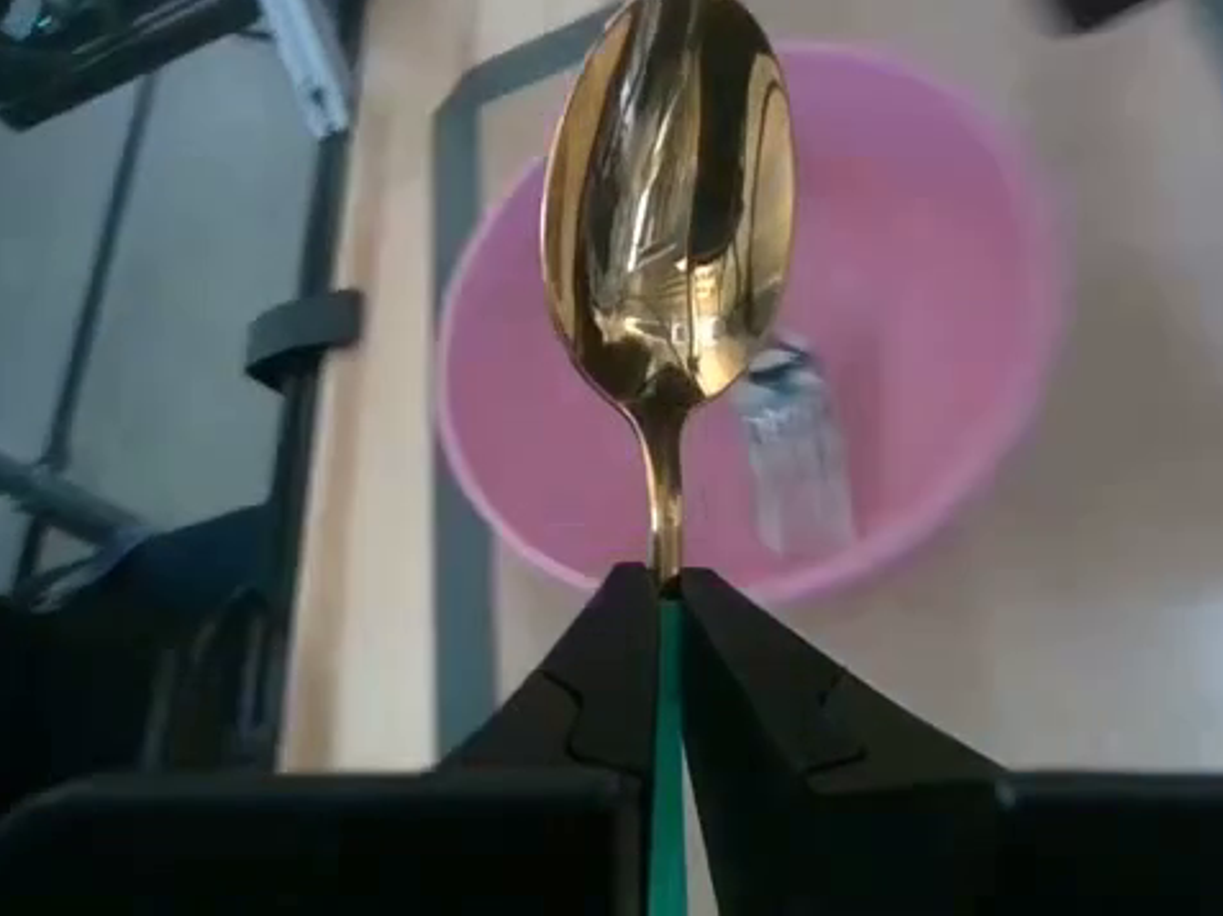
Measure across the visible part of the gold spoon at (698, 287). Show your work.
Actual size ≈ 3.0 cm
Edges: (547, 287), (780, 287)
Apparent size = 780 - 547 = 233 px
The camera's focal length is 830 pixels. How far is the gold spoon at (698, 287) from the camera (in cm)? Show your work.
Distance from the camera = focal length · actual size / apparent size = 830 · 3.0 / 233 = 10.7 cm
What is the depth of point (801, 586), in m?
0.180
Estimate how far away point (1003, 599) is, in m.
0.203
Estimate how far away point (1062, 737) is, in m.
0.189
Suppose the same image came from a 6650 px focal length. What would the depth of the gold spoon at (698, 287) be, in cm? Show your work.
Distance from the camera = focal length · actual size / apparent size = 6650 · 3.0 / 233 = 85.6 cm
